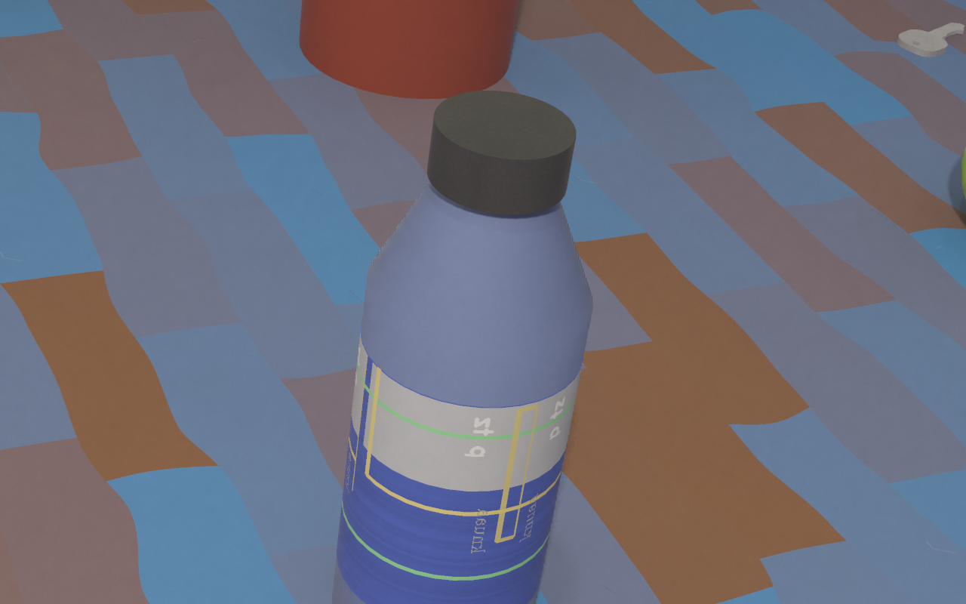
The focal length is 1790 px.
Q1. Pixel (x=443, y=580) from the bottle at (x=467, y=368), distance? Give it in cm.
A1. approx 6.0 cm

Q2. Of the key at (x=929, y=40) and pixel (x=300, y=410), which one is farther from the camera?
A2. That's the key at (x=929, y=40).

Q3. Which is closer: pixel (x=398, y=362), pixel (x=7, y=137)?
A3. It looks like pixel (x=398, y=362) is nearer.

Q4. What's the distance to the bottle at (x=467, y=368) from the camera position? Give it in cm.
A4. I'd estimate 37.7 cm.

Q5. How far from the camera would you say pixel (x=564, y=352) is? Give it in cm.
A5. Its depth is about 38.5 cm.

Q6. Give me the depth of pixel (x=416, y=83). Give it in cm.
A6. The depth is 67.1 cm.

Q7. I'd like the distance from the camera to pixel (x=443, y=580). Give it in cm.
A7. 41.0 cm from the camera.

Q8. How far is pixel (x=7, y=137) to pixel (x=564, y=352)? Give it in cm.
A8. 29.7 cm

